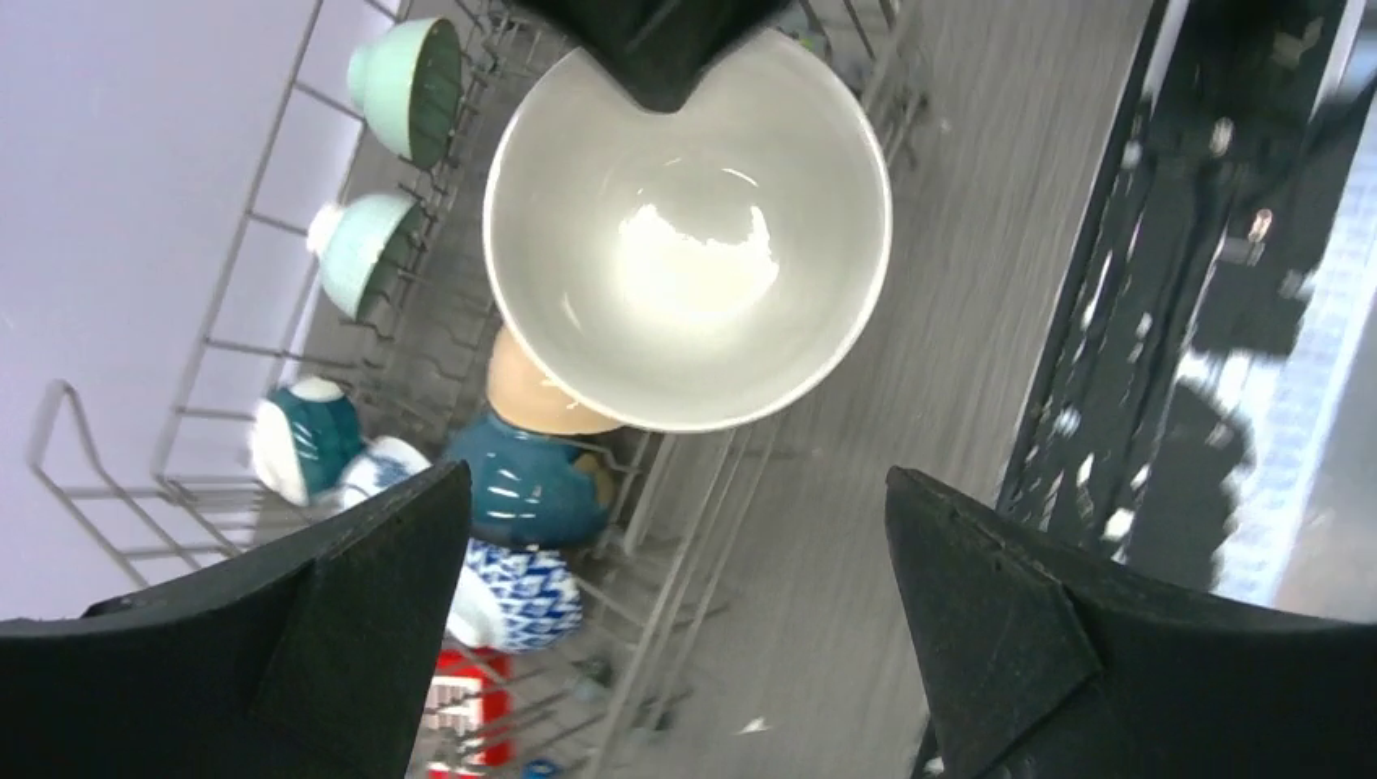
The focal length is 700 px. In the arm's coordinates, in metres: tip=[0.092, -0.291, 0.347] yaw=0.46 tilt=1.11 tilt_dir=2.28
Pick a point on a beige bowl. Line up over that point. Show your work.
Beige bowl: at (528, 401)
Going straight down, the gripper lands at: (922, 504)
Gap right in the image ~ -0.218 m
Gap up in the image ~ 0.065 m
Image right, in the arm's axes = (cos(yaw), sin(yaw)) = (cos(0.46), sin(0.46)) = (0.896, 0.444)
Image up, in the arm's axes = (-sin(yaw), cos(yaw)) = (-0.444, 0.896)
Move = gap right * image right + gap up * image up = -0.218 * (0.896, 0.444) + 0.065 * (-0.444, 0.896) = (-0.224, -0.039) m
Goal = tip + move = (0.092, -0.291) + (-0.224, -0.039) = (-0.132, -0.330) m
Length of the move = sqrt((-0.224)**2 + (-0.039)**2) = 0.227 m
Lined up before the move (within 0.02 m)? 0.227 >= 0.02, so no
